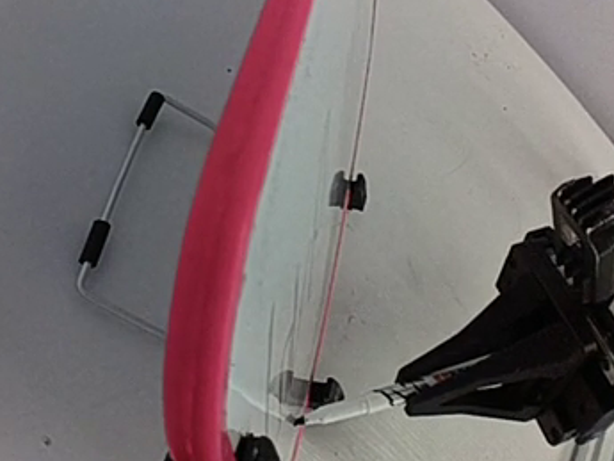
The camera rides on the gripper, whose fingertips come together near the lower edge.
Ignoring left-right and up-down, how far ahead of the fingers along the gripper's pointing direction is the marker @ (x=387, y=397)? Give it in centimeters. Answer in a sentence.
Ignoring sideways offset, the marker @ (x=387, y=397) is ahead of the fingertips along the gripper's axis by 11.7 cm.
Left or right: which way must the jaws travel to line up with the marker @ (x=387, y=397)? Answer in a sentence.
From the hand's current position, the marker @ (x=387, y=397) is to the right.
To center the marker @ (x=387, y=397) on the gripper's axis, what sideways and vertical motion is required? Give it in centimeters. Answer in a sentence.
The sideways and vertical offset from the gripper's axis to the marker @ (x=387, y=397) is 7.1 cm right and 12.1 cm down.
